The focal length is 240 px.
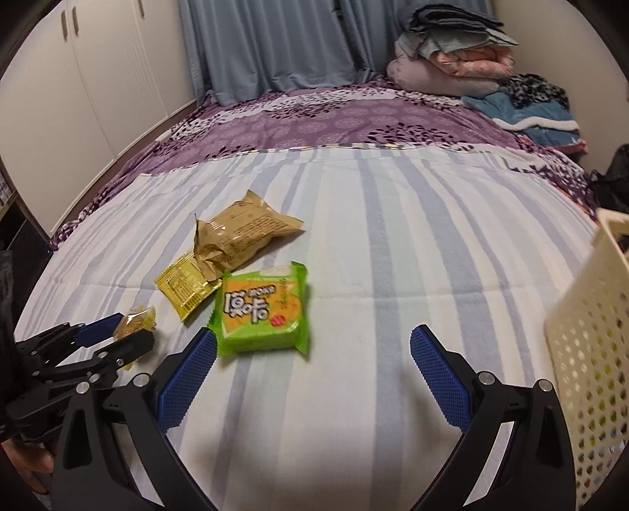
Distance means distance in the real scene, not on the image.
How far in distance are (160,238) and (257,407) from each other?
0.886 ft

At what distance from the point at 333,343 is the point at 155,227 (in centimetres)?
32.6

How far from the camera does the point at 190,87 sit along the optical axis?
103.3cm

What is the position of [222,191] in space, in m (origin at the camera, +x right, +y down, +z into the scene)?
(-0.148, -0.110, 0.363)

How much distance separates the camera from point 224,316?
158 mm

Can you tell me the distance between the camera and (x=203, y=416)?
130 mm

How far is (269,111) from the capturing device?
892 mm

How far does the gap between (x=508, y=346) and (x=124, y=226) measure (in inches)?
22.46

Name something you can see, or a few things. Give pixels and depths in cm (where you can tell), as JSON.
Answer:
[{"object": "cream perforated basket", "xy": [586, 334]}, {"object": "cookie packet", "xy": [136, 320], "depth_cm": 14.9}, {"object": "green cracker pack", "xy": [262, 311], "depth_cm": 15.8}]

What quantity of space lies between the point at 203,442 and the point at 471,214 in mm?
328

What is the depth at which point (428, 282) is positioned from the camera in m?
0.18

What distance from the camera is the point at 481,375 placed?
6.4 cm

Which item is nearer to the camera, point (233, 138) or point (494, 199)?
point (494, 199)

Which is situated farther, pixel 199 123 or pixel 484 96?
pixel 199 123

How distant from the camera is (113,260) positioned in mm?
276

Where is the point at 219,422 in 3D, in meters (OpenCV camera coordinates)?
(-0.064, 0.110, 0.127)

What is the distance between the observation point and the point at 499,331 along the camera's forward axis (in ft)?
0.45

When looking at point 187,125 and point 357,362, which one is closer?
point 357,362
